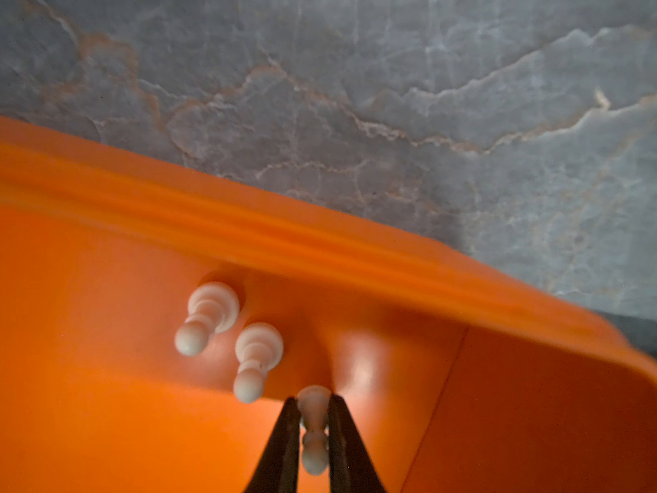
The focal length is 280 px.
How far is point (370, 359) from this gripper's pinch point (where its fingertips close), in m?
0.026

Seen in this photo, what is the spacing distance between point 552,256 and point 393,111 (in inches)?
2.84

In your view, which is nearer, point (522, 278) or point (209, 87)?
point (209, 87)

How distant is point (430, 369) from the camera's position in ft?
0.329

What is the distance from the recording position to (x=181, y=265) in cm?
8.6

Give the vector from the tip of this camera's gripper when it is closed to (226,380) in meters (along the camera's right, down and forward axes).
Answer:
(-0.031, -0.008, 0.003)

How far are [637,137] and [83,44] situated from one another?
0.168m

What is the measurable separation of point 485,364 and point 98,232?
0.125 metres

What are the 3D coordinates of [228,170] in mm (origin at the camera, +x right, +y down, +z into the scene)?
(-31, -22, 85)

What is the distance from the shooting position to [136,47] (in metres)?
0.076

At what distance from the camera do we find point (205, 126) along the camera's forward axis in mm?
82

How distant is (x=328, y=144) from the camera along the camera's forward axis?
86 mm

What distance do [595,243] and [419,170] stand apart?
0.067 meters

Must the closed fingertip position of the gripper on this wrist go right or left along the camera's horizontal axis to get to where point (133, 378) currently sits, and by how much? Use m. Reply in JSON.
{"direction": "left", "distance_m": 0.064}

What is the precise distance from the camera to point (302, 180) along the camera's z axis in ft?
0.286

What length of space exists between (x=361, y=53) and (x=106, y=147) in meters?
0.079

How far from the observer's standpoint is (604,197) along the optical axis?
3.77 inches

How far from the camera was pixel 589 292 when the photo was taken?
0.103 m

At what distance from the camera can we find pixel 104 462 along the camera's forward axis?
0.100 meters

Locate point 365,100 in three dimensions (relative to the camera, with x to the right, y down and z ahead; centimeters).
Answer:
(1.1, -4.1, 8.4)

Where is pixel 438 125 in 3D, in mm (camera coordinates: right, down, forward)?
(33, -34, 87)

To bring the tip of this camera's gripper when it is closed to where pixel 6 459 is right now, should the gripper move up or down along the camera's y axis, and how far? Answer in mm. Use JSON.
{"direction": "down", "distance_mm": 23}

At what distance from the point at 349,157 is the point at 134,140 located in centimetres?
6.6
